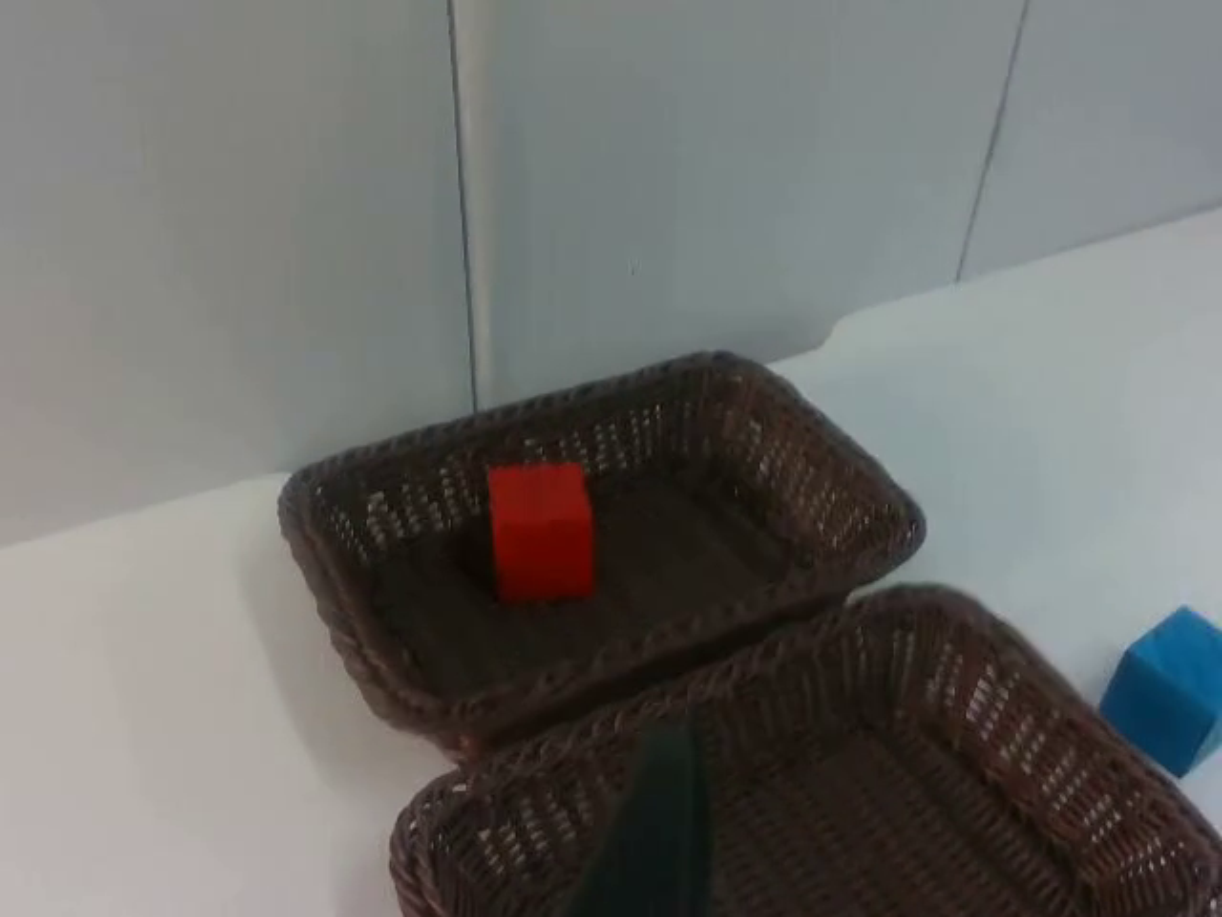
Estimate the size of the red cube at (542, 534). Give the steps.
Real size ~ 7.0 cm
Opposite edges: (537, 464), (547, 599)
Apparent size = sqrt((547 - 537)**2 + (599 - 464)**2) = 135 px
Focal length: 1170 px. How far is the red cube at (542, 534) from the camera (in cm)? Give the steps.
Distance from the camera = focal length * real size / apparent size = 1170 * 7.0 / 135 = 60.7 cm
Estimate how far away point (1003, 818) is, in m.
0.522
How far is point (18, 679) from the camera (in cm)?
57.8
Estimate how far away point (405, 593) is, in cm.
60.8
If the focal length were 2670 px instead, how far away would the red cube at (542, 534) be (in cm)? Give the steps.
Distance from the camera = focal length * real size / apparent size = 2670 * 7.0 / 135 = 138.4 cm
